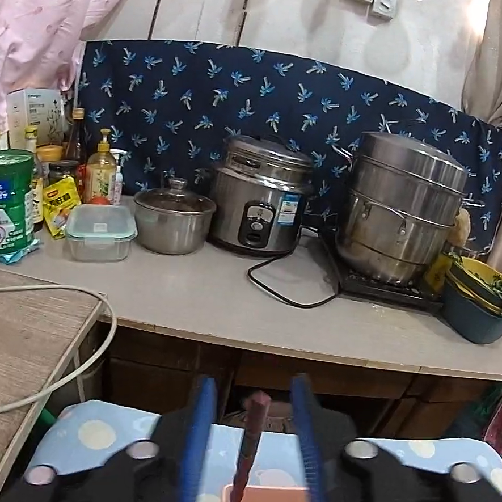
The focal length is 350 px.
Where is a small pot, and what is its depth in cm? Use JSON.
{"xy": [171, 214], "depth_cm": 70.9}
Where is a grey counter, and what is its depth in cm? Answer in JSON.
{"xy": [251, 311], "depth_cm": 63.2}
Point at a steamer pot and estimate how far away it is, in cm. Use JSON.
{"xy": [404, 207], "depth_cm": 67.3}
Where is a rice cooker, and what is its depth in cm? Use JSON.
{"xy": [260, 197], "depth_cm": 75.4}
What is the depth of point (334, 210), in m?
1.08
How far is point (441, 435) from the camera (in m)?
0.93
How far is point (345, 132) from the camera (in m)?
0.93
